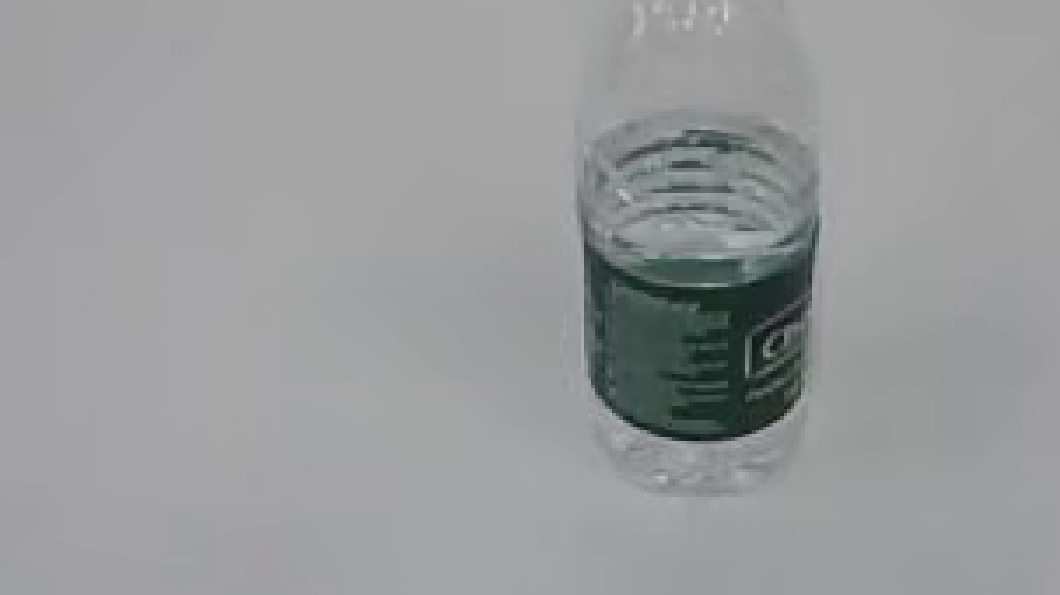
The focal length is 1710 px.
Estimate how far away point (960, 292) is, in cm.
54.8
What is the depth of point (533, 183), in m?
0.579
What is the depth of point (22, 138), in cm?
58.7
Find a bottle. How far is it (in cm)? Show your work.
Location: (701, 169)
Opposite edges: (578, 161), (816, 161)
Size in pixels = 816 - 578 = 238 px
Actual size ~ 5.9 cm
Distance = focal length * actual size / size in pixels = 1710 * 5.9 / 238 = 42.4 cm
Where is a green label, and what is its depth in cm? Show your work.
Location: (701, 362)
Opposite edges: (588, 343), (805, 336)
Size in pixels = sqrt((805 - 588)**2 + (343 - 336)**2) = 217 px
Actual size ~ 5.8 cm
Distance = focal length * actual size / size in pixels = 1710 * 5.8 / 217 = 45.7 cm
